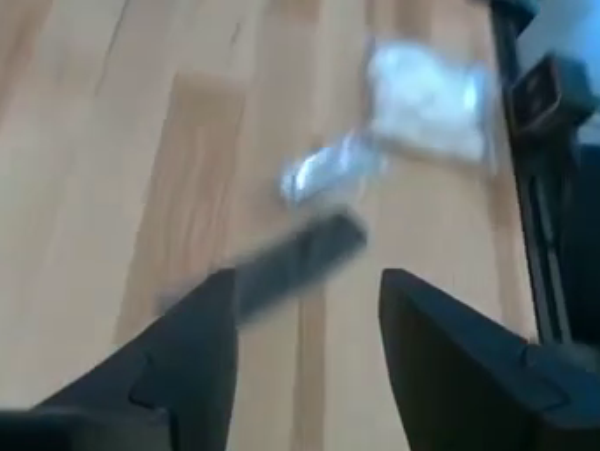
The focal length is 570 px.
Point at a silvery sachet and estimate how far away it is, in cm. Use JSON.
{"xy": [328, 169], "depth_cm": 35.3}
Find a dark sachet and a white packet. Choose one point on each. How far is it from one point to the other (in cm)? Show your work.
Dark sachet: at (295, 257), depth ≈ 31.9 cm
White packet: at (428, 104), depth ≈ 36.9 cm
Gap in the image plane ≈ 12.9 cm
Depth gap = 36.9 − 31.9 = 5.0 cm
Distance = √(gap in the image plane² + depth gap²) = √(12.9² + 5.0²) = 13.8 cm
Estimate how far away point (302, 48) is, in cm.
39.6
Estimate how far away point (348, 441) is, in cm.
27.8
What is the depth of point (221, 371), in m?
0.08
